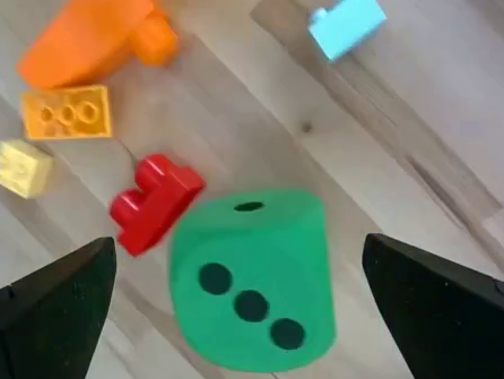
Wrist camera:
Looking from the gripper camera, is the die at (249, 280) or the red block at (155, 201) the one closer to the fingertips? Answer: die
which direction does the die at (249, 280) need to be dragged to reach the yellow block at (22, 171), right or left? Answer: left
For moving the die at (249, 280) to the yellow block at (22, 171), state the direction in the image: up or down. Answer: up
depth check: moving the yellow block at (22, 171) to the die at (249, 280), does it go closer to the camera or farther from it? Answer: closer
